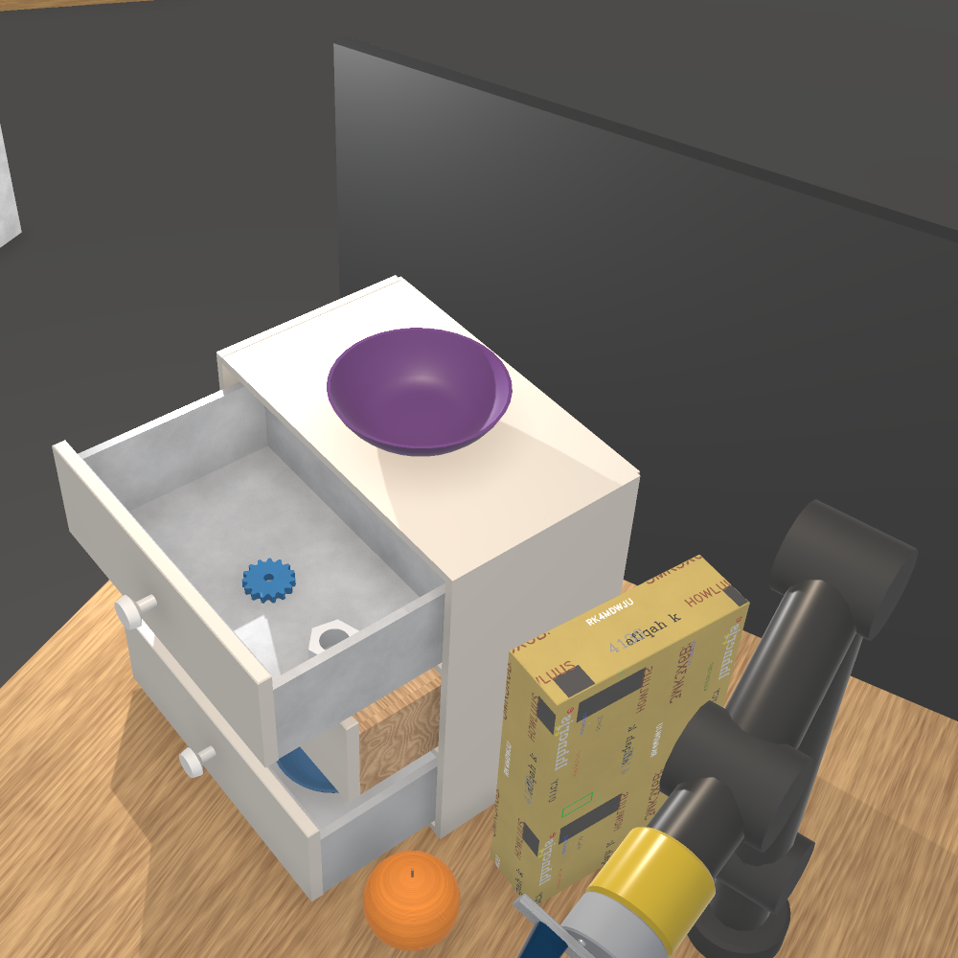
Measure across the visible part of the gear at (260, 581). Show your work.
Real span ≈ 4.3 cm
Opposite edges: (242, 583), (294, 578)
Span in the image = √((294 − 242)² + (583 − 578)²) = 52 px
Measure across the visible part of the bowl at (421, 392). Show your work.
Real span ≈ 15.0 cm
Opposite edges: (327, 392), (512, 392)
Span in the image = 512 − 327 = 185 px
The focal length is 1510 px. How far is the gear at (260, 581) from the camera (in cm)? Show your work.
Distance = focal length × real span / span in the image = 1510 × 4.3 / 52 = 124.9 cm
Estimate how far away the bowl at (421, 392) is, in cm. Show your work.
Distance = focal length × real span / span in the image = 1510 × 15.0 / 185 = 122.4 cm
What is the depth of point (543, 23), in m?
4.096
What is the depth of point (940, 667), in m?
1.716
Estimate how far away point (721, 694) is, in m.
1.278
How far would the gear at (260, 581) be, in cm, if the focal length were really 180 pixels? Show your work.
Distance = focal length × real span / span in the image = 180 × 4.3 / 52 = 14.9 cm
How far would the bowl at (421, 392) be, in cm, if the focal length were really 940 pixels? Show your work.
Distance = focal length × real span / span in the image = 940 × 15.0 / 185 = 76.2 cm
